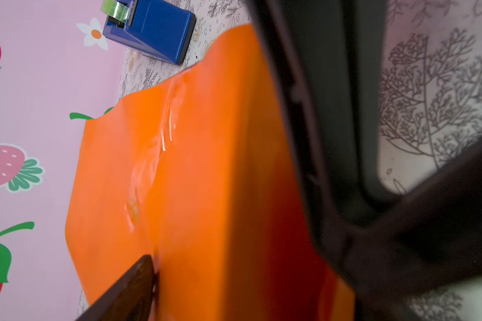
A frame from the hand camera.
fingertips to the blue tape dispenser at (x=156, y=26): 10.1 in
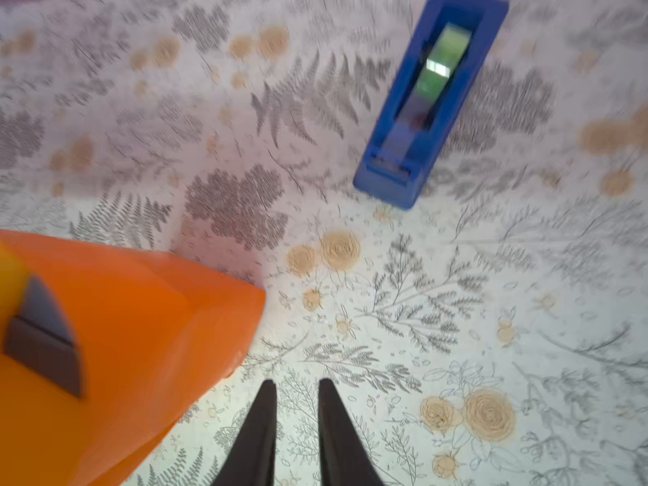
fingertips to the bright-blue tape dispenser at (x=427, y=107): 8.4 in
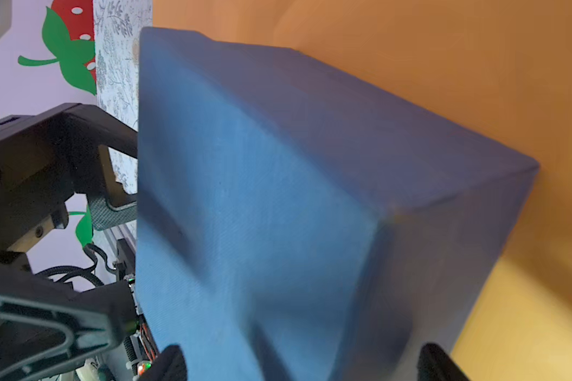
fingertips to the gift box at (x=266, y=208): 1.6 in
